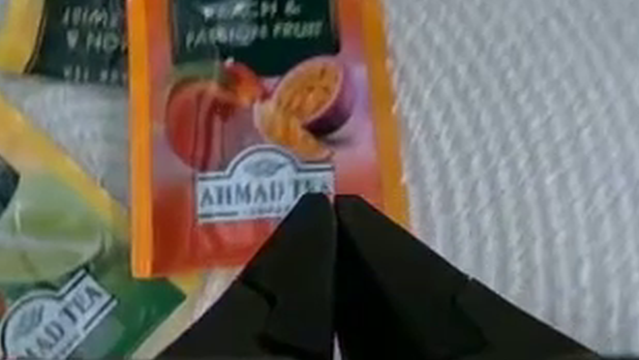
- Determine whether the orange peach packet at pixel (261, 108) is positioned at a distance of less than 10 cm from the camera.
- no
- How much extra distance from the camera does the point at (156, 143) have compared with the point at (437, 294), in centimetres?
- approximately 8.9 cm
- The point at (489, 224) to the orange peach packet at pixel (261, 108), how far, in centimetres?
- approximately 6.0 cm
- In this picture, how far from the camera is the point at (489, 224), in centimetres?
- approximately 15.9 cm
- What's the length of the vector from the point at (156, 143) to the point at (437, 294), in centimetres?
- approximately 10.5 cm
